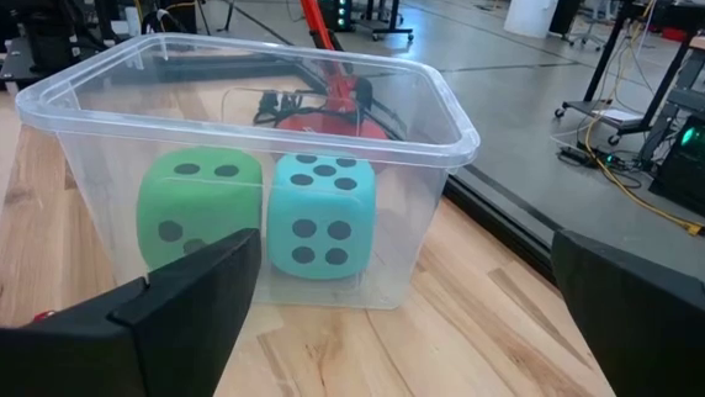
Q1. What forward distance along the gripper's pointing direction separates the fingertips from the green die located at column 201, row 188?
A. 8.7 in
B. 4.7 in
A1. B.

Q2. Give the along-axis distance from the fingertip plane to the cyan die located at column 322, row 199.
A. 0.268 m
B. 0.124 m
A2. B.

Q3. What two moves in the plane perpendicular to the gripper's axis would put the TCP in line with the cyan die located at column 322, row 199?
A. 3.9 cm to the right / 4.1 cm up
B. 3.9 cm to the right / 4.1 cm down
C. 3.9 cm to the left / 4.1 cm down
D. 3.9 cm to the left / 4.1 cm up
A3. C.

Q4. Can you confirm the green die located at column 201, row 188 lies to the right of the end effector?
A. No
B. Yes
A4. A.

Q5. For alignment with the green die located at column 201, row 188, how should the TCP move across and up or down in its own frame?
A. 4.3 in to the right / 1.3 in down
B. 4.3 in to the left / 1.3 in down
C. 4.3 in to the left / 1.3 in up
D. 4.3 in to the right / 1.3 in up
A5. B.

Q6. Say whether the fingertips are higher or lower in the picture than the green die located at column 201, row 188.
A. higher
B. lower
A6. B.

